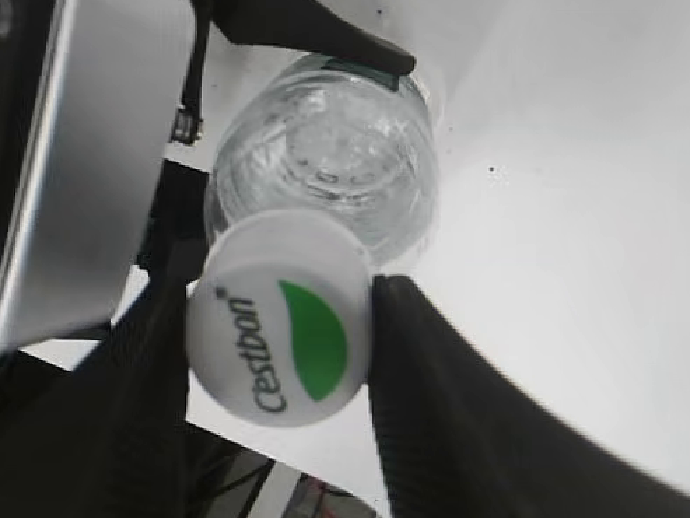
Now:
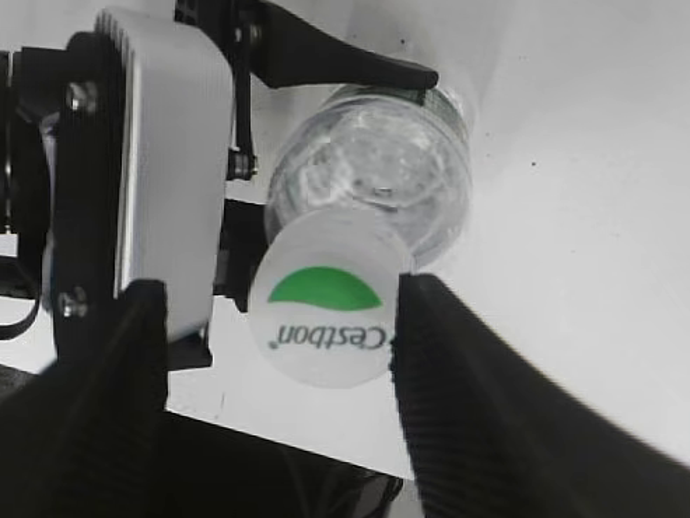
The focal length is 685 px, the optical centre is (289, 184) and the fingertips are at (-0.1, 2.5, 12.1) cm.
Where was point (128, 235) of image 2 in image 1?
[30, 204]
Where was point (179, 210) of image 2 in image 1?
[103, 181]
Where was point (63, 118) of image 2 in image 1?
out of view
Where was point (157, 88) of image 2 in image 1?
[95, 21]
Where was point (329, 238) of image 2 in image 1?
[287, 250]
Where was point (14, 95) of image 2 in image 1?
out of view
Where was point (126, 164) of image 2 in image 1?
[40, 111]
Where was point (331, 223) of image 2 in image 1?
[290, 232]
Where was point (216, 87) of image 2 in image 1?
[172, 34]
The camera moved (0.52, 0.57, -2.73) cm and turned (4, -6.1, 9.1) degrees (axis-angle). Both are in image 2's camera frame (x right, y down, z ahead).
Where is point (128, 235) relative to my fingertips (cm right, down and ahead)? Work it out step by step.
Match in image 1: (30, 204)
Lens distortion: small
With the camera's turn undone = (30, 204) rotated by (-4, 6.1, -9.1) degrees = (119, 284)
Parallax in y = 284 - 235 = 49 px
Pixels from centre = 284 - 184 = 100 px
Depth = (focal length * move down - pixels from centre * move ahead) / parallax = (685 * 0.57 - 100 * (-2.73)) / 49 = (390.45 - (-273)) / 49 = 663.45 / 49 = 13.5 cm
Right of the camera = (x - centre x) * depth / focal length = (128 - 289) * 13.5 / 685 = -3.2 cm
Down from the camera = (y - centre y) * depth / focal length = (235 - 184) * 13.5 / 685 = 1.0 cm
From the fingertips = (right, down, depth) - fingertips = (-3.2, 1.0, 13.5) - (-0.1, 2.5, 12.1) = (-3.1, -1.5, 1.4) cm
Is that point where the fingertips would close? no
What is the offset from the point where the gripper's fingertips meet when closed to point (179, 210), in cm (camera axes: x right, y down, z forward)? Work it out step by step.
Match in image 1: (103, 181)
Lens distortion: small
With the camera's turn undone = (103, 181) rotated by (-4, 6.1, -9.1) degrees = (184, 251)
Parallax in y = 251 - 210 = 41 px
Pixels from centre = 251 - 184 = 67 px
Depth = (focal length * move down - pixels from centre * move ahead) / parallax = (685 * 0.57 - 67 * (-2.73)) / 41 = (390.45 - (-182.91)) / 41 = 573.36 / 41 = 14.0 cm
Right of the camera = (x - centre x) * depth / focal length = (179 - 289) * 14.0 / 685 = -2.2 cm
Down from the camera = (y - centre y) * depth / focal length = (210 - 184) * 14.0 / 685 = 0.5 cm
From the fingertips = (right, down, depth) - fingertips = (-2.2, 0.5, 14.0) - (-0.1, 2.5, 12.1) = (-2.1, -2.0, 1.9) cm
Is that point where the fingertips would close? no
